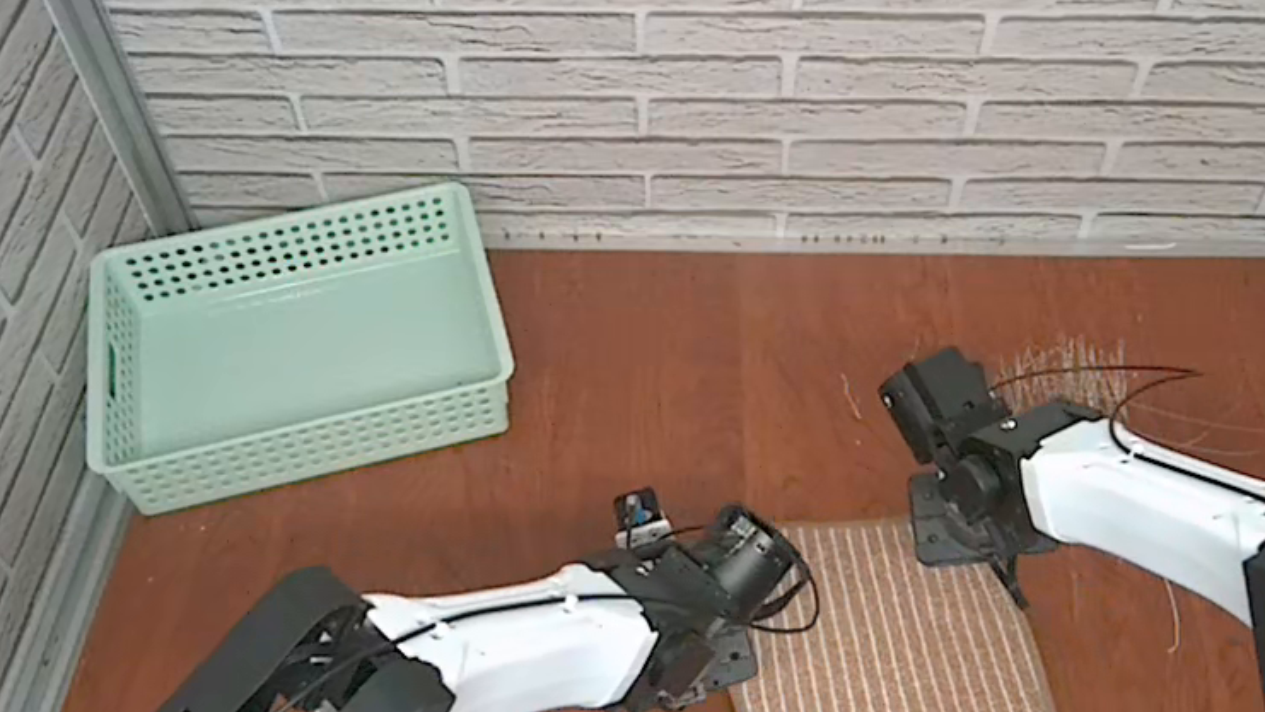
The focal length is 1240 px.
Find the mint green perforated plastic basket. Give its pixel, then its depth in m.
(347, 335), 1.179 m
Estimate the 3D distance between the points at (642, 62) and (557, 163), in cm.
14.7
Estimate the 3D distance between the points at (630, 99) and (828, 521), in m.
0.426
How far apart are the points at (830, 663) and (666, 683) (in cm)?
28.8
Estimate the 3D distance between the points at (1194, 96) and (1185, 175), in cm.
9.7
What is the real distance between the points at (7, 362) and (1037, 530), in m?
0.786
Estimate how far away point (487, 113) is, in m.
1.154
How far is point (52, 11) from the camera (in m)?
1.022
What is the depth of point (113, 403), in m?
1.037
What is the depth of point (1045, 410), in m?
0.748
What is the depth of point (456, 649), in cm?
53.5
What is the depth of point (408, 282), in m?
1.200
